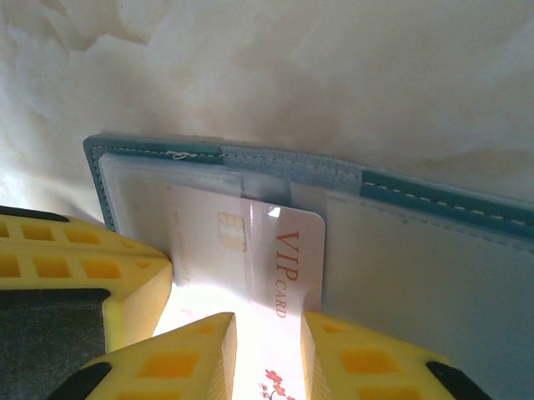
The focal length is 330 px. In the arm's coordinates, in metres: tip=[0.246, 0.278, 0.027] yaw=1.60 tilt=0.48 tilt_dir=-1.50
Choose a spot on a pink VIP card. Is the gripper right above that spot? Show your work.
Pink VIP card: at (249, 254)
Where the gripper would land: (281, 308)
Gap right in the picture ≈ -0.012 m
Gap up in the picture ≈ 0.016 m
Picture right, in the arm's axes = (cos(yaw), sin(yaw)) = (cos(1.60), sin(1.60)) = (-0.029, 1.000)
Picture up, in the arm's axes = (-sin(yaw), cos(yaw)) = (-1.000, -0.029)
Move = gap right × picture right + gap up × picture up = -0.012 × (-0.029, 1.000) + 0.016 × (-1.000, -0.029) = (-0.016, -0.012) m
New position = tip + move = (0.246, 0.278) + (-0.016, -0.012) = (0.230, 0.266) m
Distance to move = √((-0.016)² + (-0.012)²) = 0.02000 m
Lined up (within 0.02 m)? 0.02000 ≥ 0.02, so no
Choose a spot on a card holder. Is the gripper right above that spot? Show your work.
Card holder: at (429, 262)
Where the gripper would land: (281, 308)
Gap right in the picture ≈ 0.036 m
Gap up in the picture ≈ 0.025 m
Picture right, in the arm's axes = (cos(yaw), sin(yaw)) = (cos(1.60), sin(1.60)) = (-0.029, 1.000)
Picture up, in the arm's axes = (-sin(yaw), cos(yaw)) = (-1.000, -0.029)
Move = gap right × picture right + gap up × picture up = 0.036 × (-0.029, 1.000) + 0.025 × (-1.000, -0.029) = (-0.026, 0.035) m
New position = tip + move = (0.246, 0.278) + (-0.026, 0.035) = (0.220, 0.313) m
Distance to move = √((-0.026)² + 0.035²) = 0.044 m
Lined up (within 0.02 m)? 0.044 ≥ 0.02, so no
